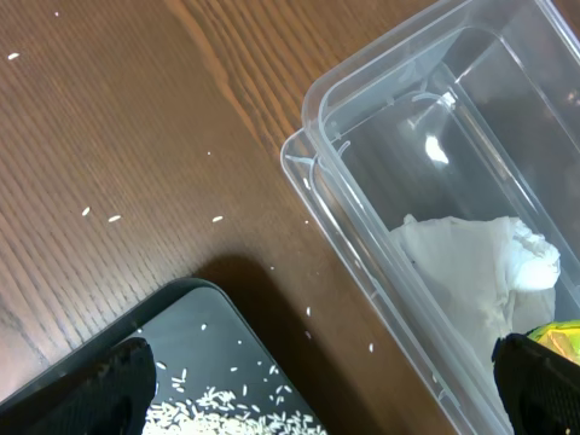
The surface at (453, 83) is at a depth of 11 in.
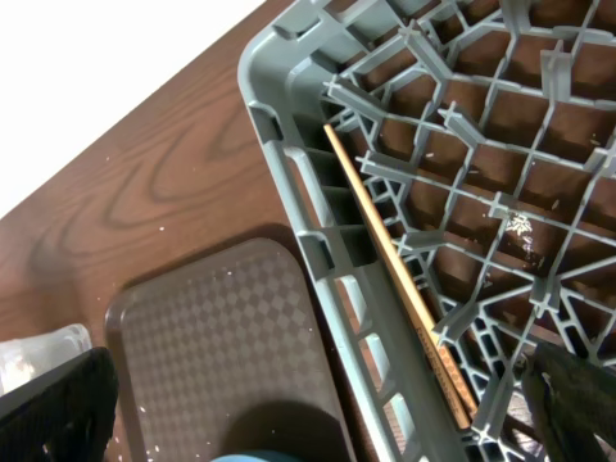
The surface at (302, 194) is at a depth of 11 in.
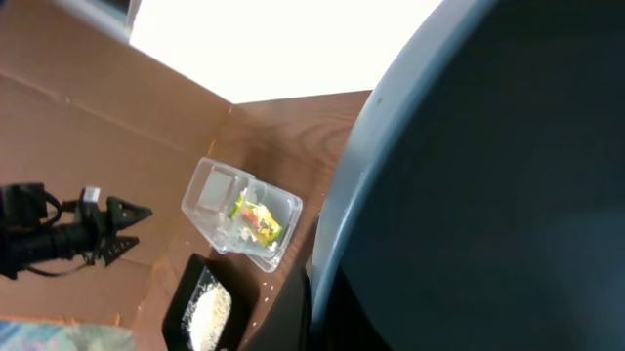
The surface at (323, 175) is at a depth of 21 in.
